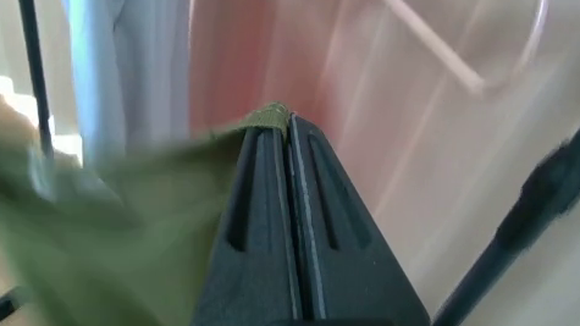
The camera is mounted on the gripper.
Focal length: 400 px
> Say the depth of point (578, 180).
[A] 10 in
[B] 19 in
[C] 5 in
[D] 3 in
[A] 10 in
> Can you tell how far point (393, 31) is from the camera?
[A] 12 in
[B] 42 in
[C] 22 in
[C] 22 in
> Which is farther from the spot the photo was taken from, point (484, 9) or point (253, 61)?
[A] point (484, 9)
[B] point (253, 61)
[B] point (253, 61)
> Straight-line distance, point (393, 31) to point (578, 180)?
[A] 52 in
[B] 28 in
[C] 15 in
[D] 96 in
[C] 15 in
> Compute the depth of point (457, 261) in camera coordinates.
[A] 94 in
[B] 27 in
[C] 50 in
[B] 27 in
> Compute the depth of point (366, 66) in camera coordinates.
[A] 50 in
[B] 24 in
[B] 24 in
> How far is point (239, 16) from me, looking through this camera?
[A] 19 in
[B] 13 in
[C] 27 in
[C] 27 in
